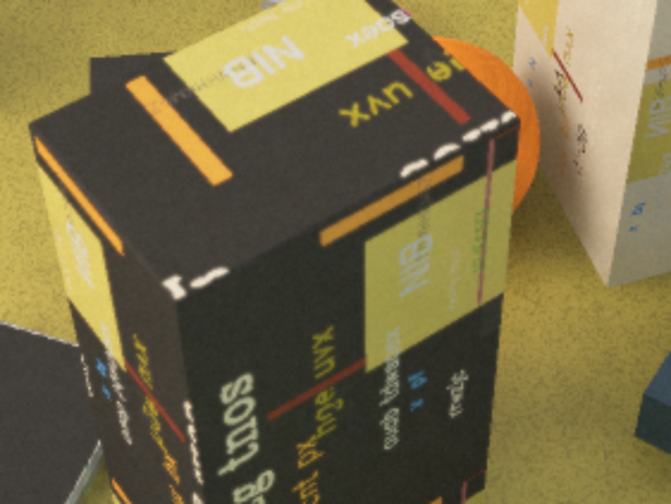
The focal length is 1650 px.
Given pixel <182, 1> and pixel <99, 283>, return the one closer to the camera. Reply in plain English.
That would be pixel <99, 283>.
Pixel <15, 452> or pixel <354, 412>, which one's closer? Reply in plain English.
Going with pixel <354, 412>.
Looking at this photo, what's the depth of pixel <624, 380>? Reply in plain English.
519 millimetres, roughly.
Could you estimate how far pixel <426, 478> is from the camera? Reply in plain English.
Roughly 456 millimetres from the viewpoint.
Distance of pixel <311, 123> from the lens? Reply in plain English.
I'd estimate 364 millimetres.
I'd like to know the distance between pixel <624, 380> and pixel <354, 412>. Reply in plain English.
Close to 142 millimetres.
